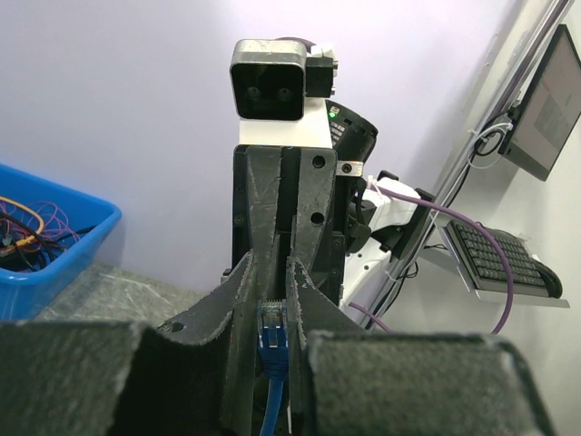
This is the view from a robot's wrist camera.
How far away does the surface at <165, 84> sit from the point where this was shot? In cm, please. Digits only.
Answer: 66.7
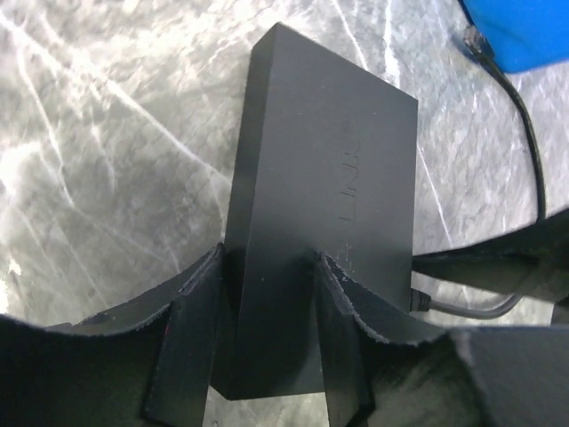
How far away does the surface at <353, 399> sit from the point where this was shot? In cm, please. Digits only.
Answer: 6.8
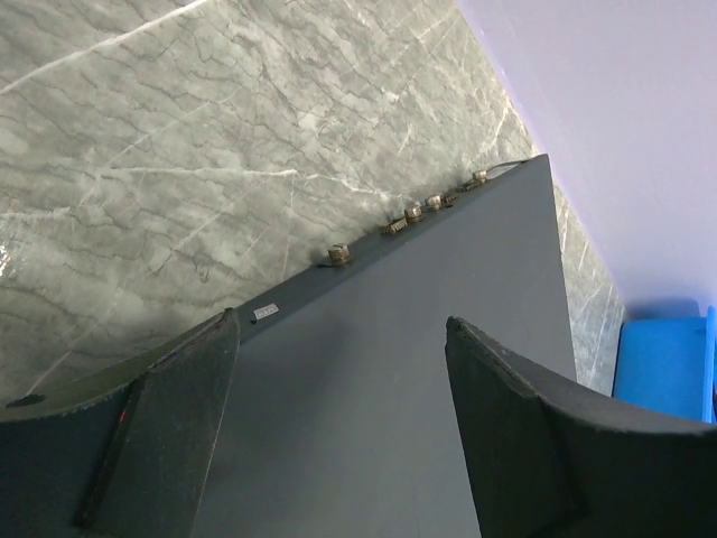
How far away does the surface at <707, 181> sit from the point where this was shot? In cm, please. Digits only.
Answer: 45.3
